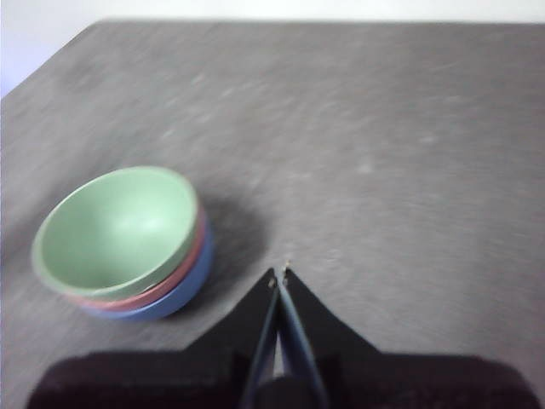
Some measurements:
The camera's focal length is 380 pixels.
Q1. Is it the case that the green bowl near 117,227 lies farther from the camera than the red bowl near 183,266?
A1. Yep

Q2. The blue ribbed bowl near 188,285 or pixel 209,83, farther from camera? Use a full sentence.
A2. Of the pair the blue ribbed bowl near 188,285 and pixel 209,83, the one farther out is pixel 209,83.

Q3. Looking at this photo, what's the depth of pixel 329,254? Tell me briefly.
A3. The z-distance from the camera to pixel 329,254 is 42.3 cm.

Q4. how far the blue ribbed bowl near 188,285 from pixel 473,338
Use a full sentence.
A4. Measured point to point, the blue ribbed bowl near 188,285 and pixel 473,338 are 26.6 cm apart.

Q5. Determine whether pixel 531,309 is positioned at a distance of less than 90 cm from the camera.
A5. Yep

